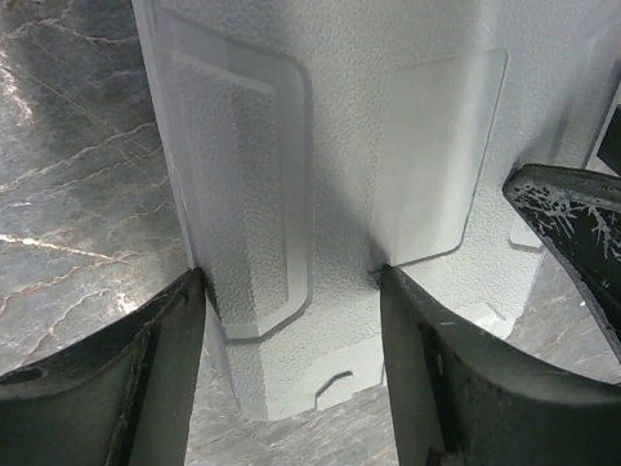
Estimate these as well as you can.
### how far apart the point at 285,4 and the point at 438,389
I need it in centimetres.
7.3 cm.

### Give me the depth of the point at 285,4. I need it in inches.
3.5 in.

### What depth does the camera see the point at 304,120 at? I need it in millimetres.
104 mm.

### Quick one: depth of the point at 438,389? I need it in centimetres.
8.9 cm.

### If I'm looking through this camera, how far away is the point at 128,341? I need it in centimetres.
9.0 cm.

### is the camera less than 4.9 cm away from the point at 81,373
Nope.

